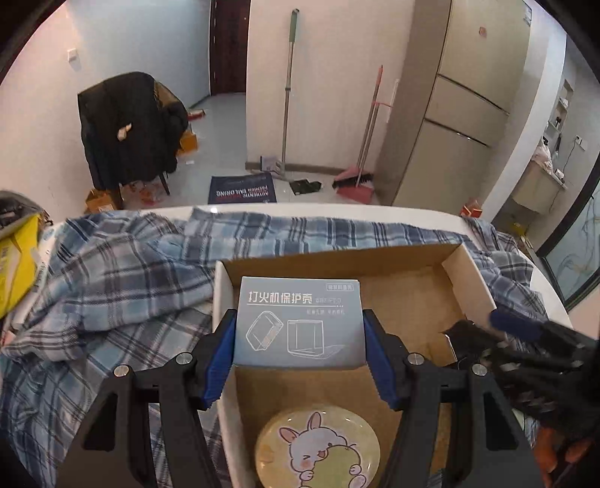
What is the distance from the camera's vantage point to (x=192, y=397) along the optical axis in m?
0.06

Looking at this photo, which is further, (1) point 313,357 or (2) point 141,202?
(2) point 141,202

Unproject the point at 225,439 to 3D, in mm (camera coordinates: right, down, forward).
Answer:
(-40, 101, 90)

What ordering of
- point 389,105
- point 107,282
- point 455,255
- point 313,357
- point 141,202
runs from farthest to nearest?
1. point 141,202
2. point 389,105
3. point 455,255
4. point 107,282
5. point 313,357

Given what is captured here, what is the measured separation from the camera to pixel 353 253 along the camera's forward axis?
0.602 ft

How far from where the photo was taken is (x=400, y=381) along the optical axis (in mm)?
65

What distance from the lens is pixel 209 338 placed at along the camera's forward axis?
0.285 feet

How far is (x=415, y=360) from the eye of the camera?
7.1cm

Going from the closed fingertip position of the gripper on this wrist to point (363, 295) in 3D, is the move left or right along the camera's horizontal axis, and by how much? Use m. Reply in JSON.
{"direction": "right", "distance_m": 0.058}

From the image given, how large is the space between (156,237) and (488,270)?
38.4 centimetres

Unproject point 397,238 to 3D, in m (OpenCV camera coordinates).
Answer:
(0.116, -0.018, 0.256)

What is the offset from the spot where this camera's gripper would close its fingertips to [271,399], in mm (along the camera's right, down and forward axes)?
(-20, 69, 9)

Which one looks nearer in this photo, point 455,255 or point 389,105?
point 455,255

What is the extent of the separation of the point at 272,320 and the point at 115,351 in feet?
0.53

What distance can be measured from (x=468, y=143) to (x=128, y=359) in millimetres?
1439

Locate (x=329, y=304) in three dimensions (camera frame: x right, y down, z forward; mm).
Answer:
(15, 25, 111)

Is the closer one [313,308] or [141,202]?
[313,308]

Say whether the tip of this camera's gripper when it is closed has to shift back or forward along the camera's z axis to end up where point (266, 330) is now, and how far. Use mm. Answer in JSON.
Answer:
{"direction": "back", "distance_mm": 27}

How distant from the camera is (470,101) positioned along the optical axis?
68.7 centimetres

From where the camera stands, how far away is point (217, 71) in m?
2.80

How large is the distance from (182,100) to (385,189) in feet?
9.49

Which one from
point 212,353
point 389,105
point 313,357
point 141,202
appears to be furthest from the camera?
point 141,202

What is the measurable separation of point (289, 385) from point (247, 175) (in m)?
1.58

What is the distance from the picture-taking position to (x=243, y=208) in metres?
0.27

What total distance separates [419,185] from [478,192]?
0.66m

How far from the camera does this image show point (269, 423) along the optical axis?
0.10m

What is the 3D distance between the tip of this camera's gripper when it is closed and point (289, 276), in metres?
0.06
